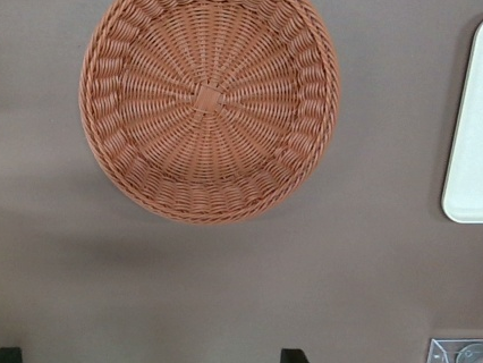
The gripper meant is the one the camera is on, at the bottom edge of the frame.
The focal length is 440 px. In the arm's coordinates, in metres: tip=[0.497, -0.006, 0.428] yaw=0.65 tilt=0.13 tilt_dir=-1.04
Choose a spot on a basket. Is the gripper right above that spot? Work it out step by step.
Basket: at (209, 89)
Spot straight below the gripper: (180, 160)
Gap right in the image ≈ 0.036 m
Gap up in the image ≈ 0.087 m
Image right, in the arm's axes = (cos(yaw), sin(yaw)) = (cos(0.65), sin(0.65)) = (0.796, 0.605)
Image up, in the arm's axes = (-sin(yaw), cos(yaw)) = (-0.605, 0.796)
Move = gap right × image right + gap up × image up = 0.036 × (0.796, 0.605) + 0.087 × (-0.605, 0.796) = (-0.024, 0.091) m
Target = tip + move = (0.497, -0.006) + (-0.024, 0.091) = (0.473, 0.085) m
Length of the move = √((-0.024)² + 0.091²) = 0.094 m
Lined up (within 0.02 m)? 0.094 ≥ 0.02, so no
